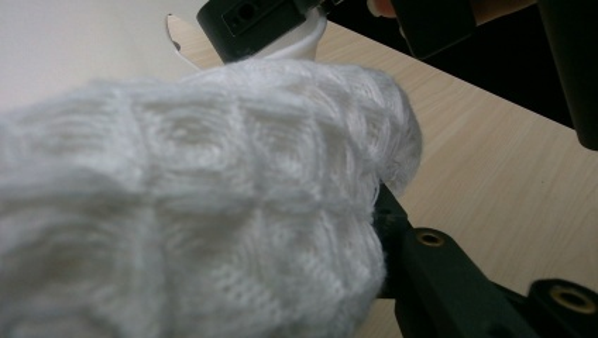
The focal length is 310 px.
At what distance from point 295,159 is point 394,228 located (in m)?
0.040

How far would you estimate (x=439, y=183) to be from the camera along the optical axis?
26.1cm

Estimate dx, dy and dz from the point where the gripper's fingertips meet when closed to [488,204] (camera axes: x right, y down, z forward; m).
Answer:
(0.146, 0.022, 0.136)

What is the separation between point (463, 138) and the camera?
1.006 feet

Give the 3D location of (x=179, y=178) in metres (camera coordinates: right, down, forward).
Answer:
(-0.019, 0.001, 0.050)

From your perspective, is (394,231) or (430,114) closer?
(394,231)

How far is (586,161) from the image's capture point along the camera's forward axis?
300mm

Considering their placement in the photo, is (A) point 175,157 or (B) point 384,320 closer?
(A) point 175,157

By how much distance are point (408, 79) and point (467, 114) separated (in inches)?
3.23

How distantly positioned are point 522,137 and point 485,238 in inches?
6.19

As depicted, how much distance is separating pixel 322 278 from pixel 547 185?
0.304m

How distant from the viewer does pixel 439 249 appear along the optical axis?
7.2 centimetres

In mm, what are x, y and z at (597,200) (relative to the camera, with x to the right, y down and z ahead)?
(259, 27, 265)

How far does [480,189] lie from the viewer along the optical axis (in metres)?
0.261

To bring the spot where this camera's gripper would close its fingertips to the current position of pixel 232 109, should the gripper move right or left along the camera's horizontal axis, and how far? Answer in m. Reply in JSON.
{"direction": "left", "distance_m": 0.022}

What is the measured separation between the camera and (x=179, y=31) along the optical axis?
0.406 meters

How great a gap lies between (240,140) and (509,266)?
0.769ft

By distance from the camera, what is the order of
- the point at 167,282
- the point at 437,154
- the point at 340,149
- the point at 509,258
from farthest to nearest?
the point at 437,154
the point at 509,258
the point at 340,149
the point at 167,282

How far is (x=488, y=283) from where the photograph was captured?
0.200 ft

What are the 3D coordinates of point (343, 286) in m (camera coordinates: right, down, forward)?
(0.009, 0.024, 0.063)

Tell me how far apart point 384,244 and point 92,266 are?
0.066m

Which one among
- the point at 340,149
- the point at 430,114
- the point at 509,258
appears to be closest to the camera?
the point at 340,149

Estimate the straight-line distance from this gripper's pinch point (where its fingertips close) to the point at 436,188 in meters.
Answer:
0.179

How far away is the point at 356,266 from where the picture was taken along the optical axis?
0.218ft

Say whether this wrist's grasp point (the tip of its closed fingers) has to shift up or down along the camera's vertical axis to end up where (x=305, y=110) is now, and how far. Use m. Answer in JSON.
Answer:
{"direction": "up", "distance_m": 0.020}

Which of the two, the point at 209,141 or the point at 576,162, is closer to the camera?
the point at 209,141

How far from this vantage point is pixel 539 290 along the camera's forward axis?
6.2 cm
